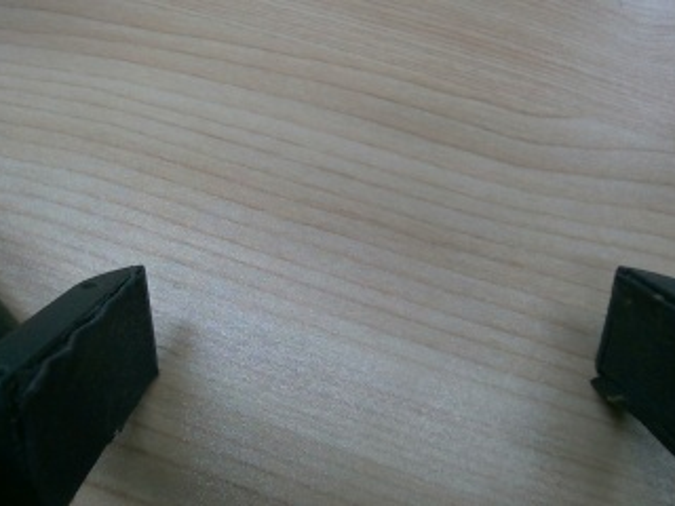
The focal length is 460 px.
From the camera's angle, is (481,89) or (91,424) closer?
(91,424)

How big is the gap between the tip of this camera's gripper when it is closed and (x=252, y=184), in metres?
0.04

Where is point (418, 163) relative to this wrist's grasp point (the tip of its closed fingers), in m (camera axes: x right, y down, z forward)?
(0.013, -0.030, 0.006)

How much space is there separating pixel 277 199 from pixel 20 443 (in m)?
0.07

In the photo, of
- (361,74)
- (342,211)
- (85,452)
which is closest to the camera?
(85,452)

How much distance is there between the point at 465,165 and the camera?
118mm

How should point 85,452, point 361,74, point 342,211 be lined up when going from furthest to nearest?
point 361,74, point 342,211, point 85,452

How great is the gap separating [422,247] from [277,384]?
0.148 ft

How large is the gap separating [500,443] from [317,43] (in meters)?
0.12

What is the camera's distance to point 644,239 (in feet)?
0.36

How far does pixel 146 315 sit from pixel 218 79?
81mm

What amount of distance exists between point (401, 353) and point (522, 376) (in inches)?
0.98

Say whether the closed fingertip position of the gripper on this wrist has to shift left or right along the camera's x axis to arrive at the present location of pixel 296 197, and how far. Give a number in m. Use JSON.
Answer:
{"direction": "left", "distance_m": 0.018}

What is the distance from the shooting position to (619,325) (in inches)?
3.06

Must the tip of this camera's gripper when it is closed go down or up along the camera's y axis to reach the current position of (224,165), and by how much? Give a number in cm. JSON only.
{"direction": "up", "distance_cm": 2.9}

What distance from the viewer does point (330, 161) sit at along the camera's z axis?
119 millimetres

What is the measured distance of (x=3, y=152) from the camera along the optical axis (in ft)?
0.39

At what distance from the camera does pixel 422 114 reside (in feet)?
0.41

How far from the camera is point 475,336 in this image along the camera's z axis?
0.10 meters

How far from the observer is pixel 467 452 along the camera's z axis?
3.46 inches

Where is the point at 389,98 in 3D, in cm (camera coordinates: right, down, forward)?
(1.4, -4.4, 12.9)

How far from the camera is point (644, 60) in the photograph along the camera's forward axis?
0.14m

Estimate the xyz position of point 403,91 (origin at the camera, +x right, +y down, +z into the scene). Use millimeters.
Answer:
(19, -46, 130)

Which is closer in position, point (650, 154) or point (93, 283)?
point (93, 283)

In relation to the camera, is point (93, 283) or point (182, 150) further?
point (182, 150)

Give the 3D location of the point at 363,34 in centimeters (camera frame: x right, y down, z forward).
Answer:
(0.8, -6.7, 14.1)
